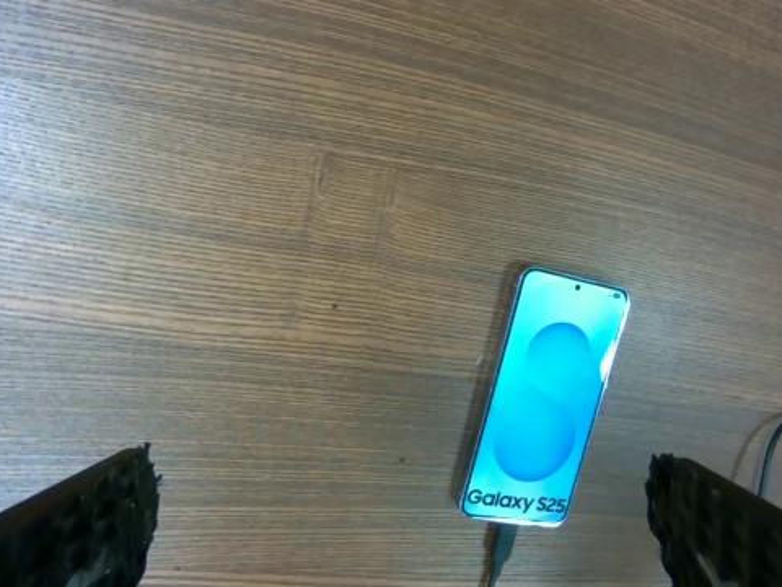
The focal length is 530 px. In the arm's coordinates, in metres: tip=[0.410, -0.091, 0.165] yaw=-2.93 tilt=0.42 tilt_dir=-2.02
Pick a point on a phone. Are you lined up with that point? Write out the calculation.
Phone: pixel (546, 397)
Where the gripper would land: (318, 317)
Error right in the image ≈ 0.126 m
Error up in the image ≈ -0.050 m
Image right, in the arm's axes = (cos(yaw), sin(yaw)) = (cos(-2.93), sin(-2.93)) = (-0.978, -0.210)
Image up, in the arm's axes = (-sin(yaw), cos(yaw)) = (0.210, -0.978)
Move = error right · image right + error up · image up = 0.126 · (-0.978, -0.210) + (-0.050) · (0.210, -0.978) = (-0.134, 0.022) m
New position = tip + move = (0.410, -0.091) + (-0.134, 0.022) = (0.276, -0.069) m
Length of the move = √((-0.134)² + 0.022²) = 0.136 m
Lined up (within 0.02 m)? 0.136 ≥ 0.02, so no
